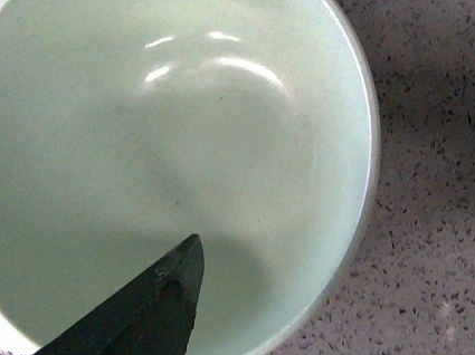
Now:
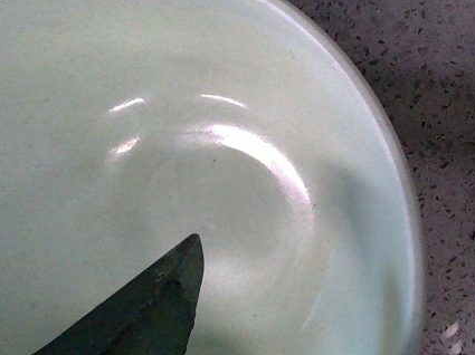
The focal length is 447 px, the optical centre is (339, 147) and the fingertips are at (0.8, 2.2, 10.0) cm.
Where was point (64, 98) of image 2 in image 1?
[102, 43]
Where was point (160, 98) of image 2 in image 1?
[178, 38]
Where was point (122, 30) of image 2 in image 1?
out of view
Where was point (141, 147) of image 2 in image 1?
[163, 83]
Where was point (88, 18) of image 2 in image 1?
out of view
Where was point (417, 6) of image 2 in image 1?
out of view
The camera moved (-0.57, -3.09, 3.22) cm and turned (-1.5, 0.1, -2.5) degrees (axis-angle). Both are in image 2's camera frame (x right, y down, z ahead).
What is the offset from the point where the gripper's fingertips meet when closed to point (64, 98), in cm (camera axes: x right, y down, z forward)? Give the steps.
In image 1: (102, 43)
Lens distortion: small
With the camera's turn undone = (102, 43) rotated by (1.5, -0.1, 2.5) degrees = (104, 20)
Disparity in y = 20 − 98 = -78 px
Pixels from centre = 20 − 147 = -127 px
Depth = (focal length × move down − pixels from centre × move ahead) / disparity = (447 × (-3.09) − (-127) × 3.22) / (-78) = (-1381.23 − (-408.94)) / (-78) = -972.29 / (-78) = 12.5 cm
Right of the camera = (x − centre x) × depth / focal length = (64 − 339) × 12.5 / 447 = -7.7 cm
Down from the camera = (y − centre y) × depth / focal length = (98 − 147) × 12.5 / 447 = -1.4 cm
Offset = (right, down, depth) − fingertips = (-7.7, -1.4, 12.5) − (0.8, 2.2, 10.0) = (-8.5, -3.6, 2.5) cm
Is that point where the fingertips would close? no
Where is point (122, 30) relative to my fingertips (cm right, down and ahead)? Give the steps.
In image 1: out of view, so can't triangulate
Estimated depth ≈ 11.4 cm
Right of the camera = (x − centre x) × depth / focal length = (122 − 339) × 11.4 / 447 = -5.5 cm
Down from the camera = (y − centre y) × depth / focal length = (30 − 147) × 11.4 / 447 = -3.0 cm
Offset = (right, down, depth) − fingertips = (-5.5, -3.0, 11.4) − (0.8, 2.2, 10.0) = (-6.3, -5.2, 1.4) cm
Is that point where the fingertips would close? no
